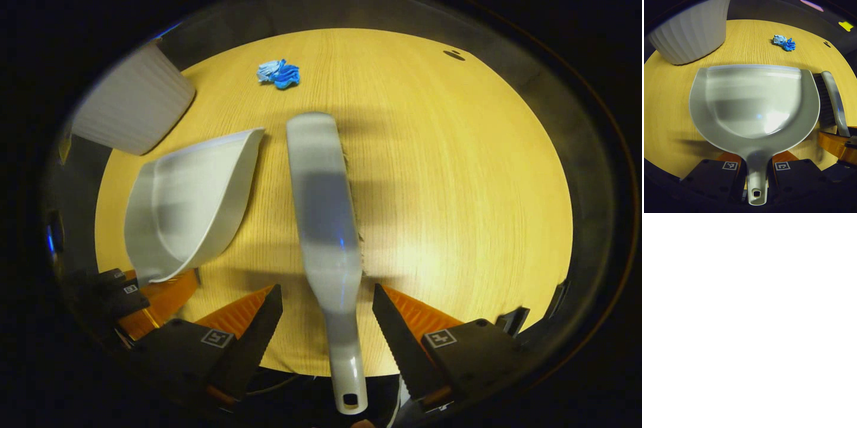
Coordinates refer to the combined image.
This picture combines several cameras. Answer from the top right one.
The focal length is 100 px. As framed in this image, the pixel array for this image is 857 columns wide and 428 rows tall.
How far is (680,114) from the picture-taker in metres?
0.159

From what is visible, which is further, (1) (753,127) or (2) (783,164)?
(1) (753,127)

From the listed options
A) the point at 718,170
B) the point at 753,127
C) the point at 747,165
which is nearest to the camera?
the point at 718,170

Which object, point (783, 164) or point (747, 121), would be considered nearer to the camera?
point (783, 164)

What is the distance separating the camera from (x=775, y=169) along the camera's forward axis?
0.205 ft

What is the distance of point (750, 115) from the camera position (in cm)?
14.5

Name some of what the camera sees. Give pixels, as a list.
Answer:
- dustpan [755, 101]

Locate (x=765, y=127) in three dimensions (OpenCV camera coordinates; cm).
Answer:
(2.2, 3.7, 14.0)

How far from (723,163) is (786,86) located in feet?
0.496

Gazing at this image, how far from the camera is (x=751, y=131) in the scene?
0.455 feet

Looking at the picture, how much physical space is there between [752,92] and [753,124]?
56 mm

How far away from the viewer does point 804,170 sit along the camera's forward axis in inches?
2.06

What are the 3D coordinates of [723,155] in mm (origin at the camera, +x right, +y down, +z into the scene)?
(-33, 66, 95)

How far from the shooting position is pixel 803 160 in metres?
0.067

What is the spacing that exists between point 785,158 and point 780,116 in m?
0.077

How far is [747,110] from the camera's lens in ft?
0.479

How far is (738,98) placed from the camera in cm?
14.8

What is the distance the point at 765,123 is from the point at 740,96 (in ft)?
0.199
